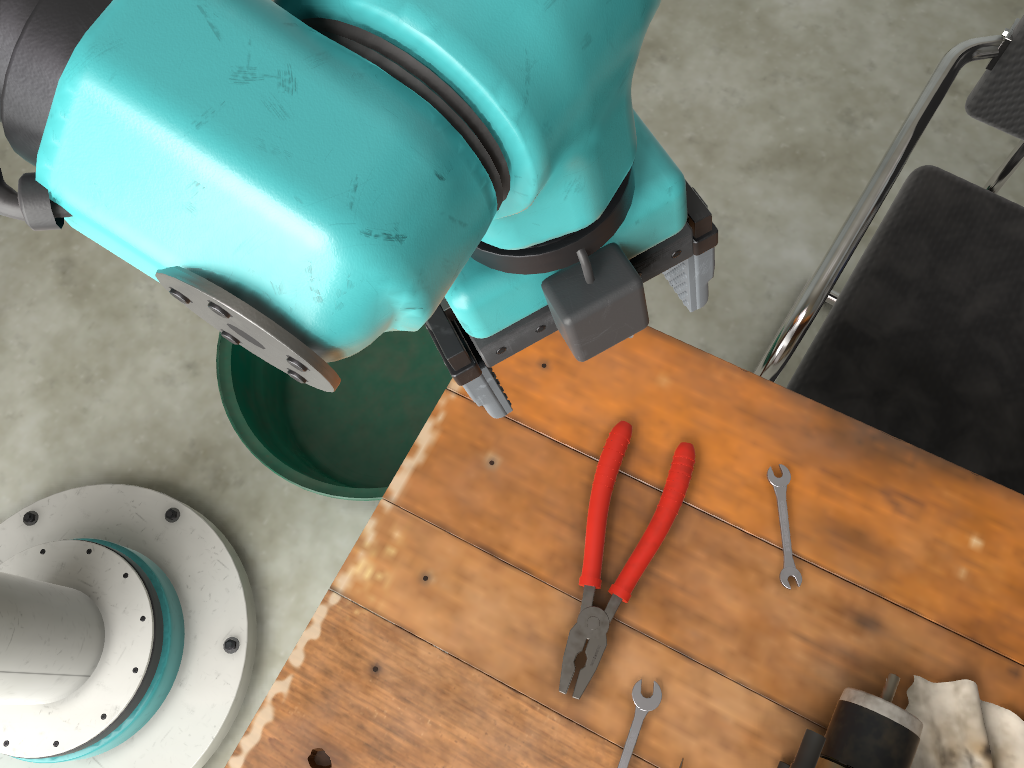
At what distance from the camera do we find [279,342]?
189mm

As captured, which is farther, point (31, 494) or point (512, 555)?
point (31, 494)

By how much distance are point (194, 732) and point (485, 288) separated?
127.2 centimetres

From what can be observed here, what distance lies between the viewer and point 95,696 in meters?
1.27

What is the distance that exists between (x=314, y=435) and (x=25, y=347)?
0.60 m

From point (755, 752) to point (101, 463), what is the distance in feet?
4.24

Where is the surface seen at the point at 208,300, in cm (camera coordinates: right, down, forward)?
(-6.7, -1.9, 19.1)

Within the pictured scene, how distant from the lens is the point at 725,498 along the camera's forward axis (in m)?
0.70

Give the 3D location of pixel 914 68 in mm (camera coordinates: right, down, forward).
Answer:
(815, -639, 1743)

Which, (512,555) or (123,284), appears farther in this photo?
(123,284)

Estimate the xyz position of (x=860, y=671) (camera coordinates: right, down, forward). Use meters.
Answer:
(0.262, 0.216, 0.648)

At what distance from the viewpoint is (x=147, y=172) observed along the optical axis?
7.12 inches

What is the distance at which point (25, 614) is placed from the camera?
3.631 ft

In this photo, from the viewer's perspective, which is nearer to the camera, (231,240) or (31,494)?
(231,240)

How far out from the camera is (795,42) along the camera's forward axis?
70.07 inches

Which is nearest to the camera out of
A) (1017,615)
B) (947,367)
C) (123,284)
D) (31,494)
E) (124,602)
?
(1017,615)

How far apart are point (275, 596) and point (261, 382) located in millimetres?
362

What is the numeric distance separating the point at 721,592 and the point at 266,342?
54.9 cm

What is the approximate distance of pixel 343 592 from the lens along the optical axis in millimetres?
687

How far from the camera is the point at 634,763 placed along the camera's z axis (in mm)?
634

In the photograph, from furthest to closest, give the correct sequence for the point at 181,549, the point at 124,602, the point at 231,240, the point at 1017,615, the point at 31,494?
1. the point at 31,494
2. the point at 181,549
3. the point at 124,602
4. the point at 1017,615
5. the point at 231,240

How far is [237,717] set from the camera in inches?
54.28

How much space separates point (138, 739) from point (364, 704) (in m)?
0.87
